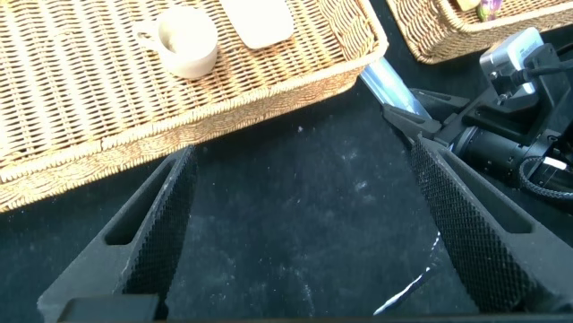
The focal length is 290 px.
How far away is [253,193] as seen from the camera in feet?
0.927

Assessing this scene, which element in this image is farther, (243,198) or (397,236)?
(397,236)

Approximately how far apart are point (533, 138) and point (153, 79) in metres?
0.340

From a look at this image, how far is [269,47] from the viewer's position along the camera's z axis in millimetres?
319

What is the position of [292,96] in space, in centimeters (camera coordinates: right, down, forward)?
(1.1, -6.1, 27.7)

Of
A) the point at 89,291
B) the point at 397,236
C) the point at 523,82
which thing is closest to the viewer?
the point at 89,291

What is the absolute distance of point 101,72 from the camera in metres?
0.268

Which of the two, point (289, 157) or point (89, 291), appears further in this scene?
point (289, 157)

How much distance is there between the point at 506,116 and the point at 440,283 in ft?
0.587

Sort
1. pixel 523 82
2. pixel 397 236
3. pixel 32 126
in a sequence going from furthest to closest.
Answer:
pixel 397 236 → pixel 32 126 → pixel 523 82

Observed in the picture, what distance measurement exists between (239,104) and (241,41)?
11.7 cm

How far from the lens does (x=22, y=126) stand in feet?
0.790

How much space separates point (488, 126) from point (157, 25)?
30.4cm

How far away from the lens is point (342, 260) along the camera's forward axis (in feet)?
0.936

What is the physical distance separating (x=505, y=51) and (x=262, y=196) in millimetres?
235

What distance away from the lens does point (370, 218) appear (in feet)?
0.997

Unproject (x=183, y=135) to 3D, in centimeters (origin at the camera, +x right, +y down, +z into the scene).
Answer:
(-8.3, -2.1, 24.4)

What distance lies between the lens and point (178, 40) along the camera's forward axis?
0.278 metres

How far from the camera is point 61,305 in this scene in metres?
0.061

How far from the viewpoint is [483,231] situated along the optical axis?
0.078 metres

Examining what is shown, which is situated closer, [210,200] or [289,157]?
[210,200]

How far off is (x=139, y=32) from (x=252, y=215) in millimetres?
205

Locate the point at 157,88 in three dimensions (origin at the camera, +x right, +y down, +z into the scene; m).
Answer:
(-0.119, -0.069, 0.277)
